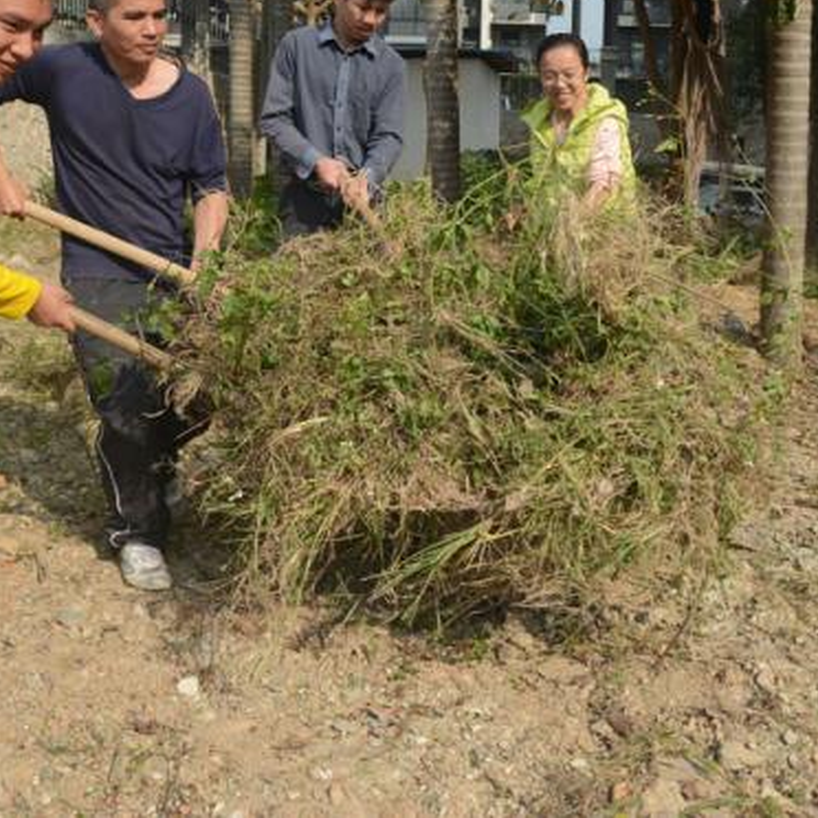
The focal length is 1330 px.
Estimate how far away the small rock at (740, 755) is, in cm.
305.7
